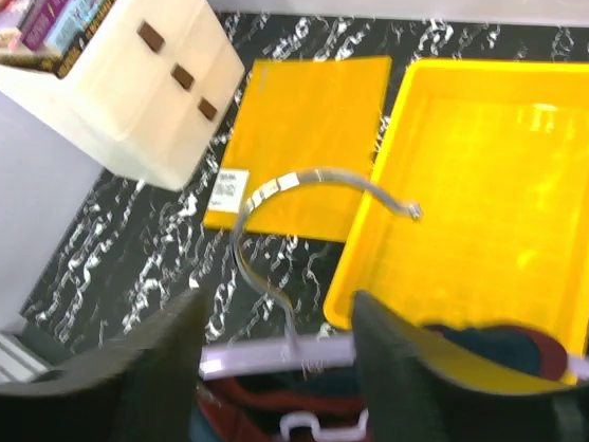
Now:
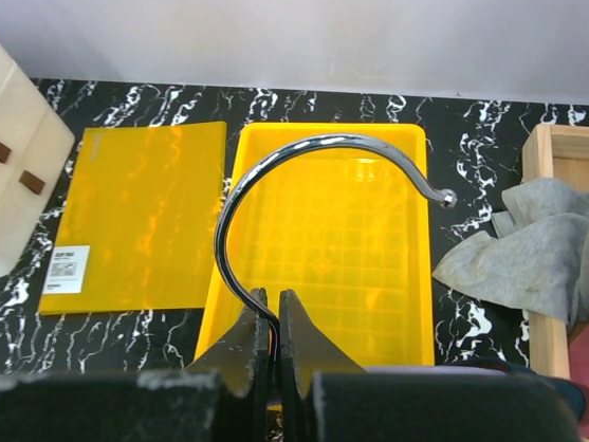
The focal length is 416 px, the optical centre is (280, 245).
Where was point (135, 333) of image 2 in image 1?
[280, 255]
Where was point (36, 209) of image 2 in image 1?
[208, 134]
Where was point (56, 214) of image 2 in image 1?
[223, 139]
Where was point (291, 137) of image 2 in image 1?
[461, 77]
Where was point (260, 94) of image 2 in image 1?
[434, 28]
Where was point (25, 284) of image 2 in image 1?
[194, 199]
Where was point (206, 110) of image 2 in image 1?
[373, 45]
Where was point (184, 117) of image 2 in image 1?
[349, 52]
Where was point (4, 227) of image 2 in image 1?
[183, 148]
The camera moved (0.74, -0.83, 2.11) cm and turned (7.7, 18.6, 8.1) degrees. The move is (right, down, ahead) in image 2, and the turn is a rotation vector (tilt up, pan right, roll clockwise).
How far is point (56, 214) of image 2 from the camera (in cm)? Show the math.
Match in image 1: (223, 139)
Lens distortion: small
Corrected for the turn = (223, 139) rotated by (-7.7, -18.6, -8.1) degrees = (65, 209)
Shift in x = 65 - 56 = 9 px, too small to triangulate
Depth by eye ≈ 62.8 cm
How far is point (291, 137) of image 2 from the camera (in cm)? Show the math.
Match in image 1: (461, 77)
Lens distortion: small
Corrected for the turn = (461, 77) rotated by (-7.7, -18.6, -8.1) degrees = (293, 137)
Shift in x = 293 - 291 = 2 px, too small to triangulate
Depth by eye ≈ 58.1 cm
